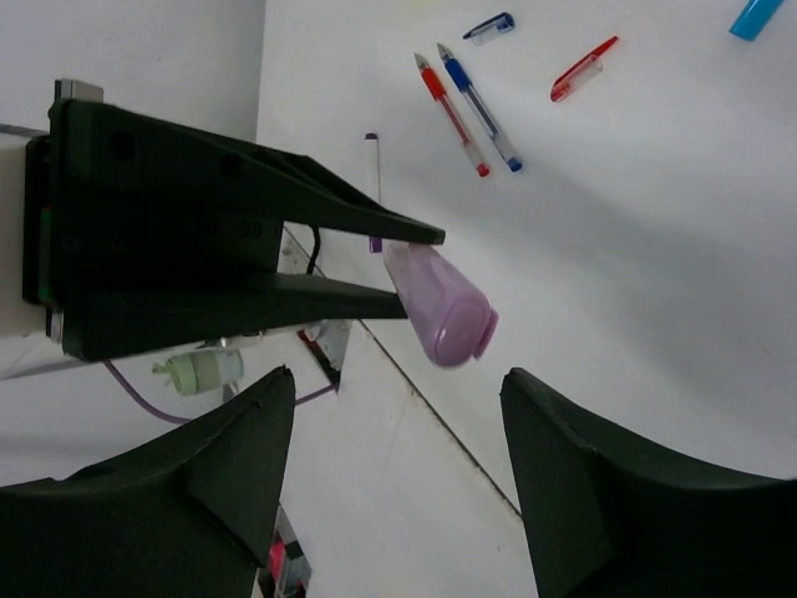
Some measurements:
Operator: How far is the pink-capped bottle from my fingertips in inches? Format: JSON
Robot: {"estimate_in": 1.3}
Operator: What is the remaining forward travel for the fingers to reach the blue pen seen at (455,69) in inches? Format: JSON
Robot: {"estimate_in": 12.3}
Operator: Tell me which way, left or right, the TCP should go for the blue pen seen at (455,69). Format: JSON
Robot: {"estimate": "right"}
Operator: Which way should the end effector shift to line up with the red pen seen at (427,74), left or right? Format: JSON
Robot: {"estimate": "right"}
